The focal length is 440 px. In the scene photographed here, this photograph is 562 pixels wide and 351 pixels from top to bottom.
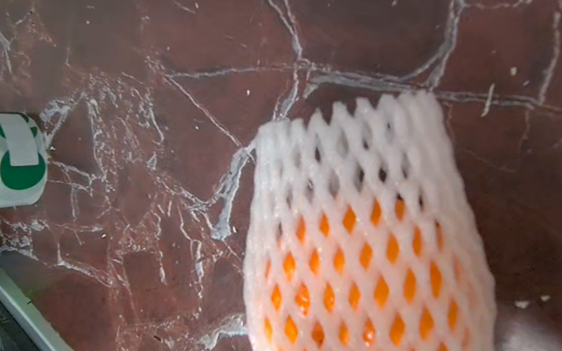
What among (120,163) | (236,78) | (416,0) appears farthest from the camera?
(120,163)

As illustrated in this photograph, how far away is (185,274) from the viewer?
0.696ft

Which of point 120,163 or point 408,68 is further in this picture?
point 120,163

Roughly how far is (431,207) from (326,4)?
0.086 m

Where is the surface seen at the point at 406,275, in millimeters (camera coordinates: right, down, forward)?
(33, 24, 110)

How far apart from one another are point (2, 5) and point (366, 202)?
0.918ft

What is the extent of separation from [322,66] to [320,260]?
7.6cm

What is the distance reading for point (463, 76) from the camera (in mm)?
137

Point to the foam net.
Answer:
(367, 287)

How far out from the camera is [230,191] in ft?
0.633

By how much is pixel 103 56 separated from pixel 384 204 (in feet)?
0.597

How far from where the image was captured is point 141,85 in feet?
0.723

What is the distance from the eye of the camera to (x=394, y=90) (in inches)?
5.88

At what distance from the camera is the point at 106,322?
250 mm

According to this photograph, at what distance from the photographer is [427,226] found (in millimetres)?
111

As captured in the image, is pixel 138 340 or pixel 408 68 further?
pixel 138 340

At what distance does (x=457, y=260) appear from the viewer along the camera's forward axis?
4.40 inches

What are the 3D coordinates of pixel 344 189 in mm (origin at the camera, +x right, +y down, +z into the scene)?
(17, 4, 117)
